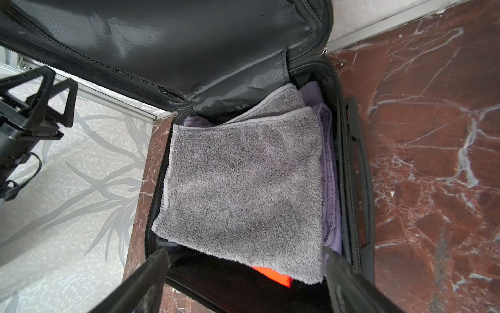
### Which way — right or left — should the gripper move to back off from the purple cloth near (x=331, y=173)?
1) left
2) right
1) left

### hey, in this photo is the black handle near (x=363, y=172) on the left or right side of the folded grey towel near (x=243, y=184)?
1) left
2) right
2) right

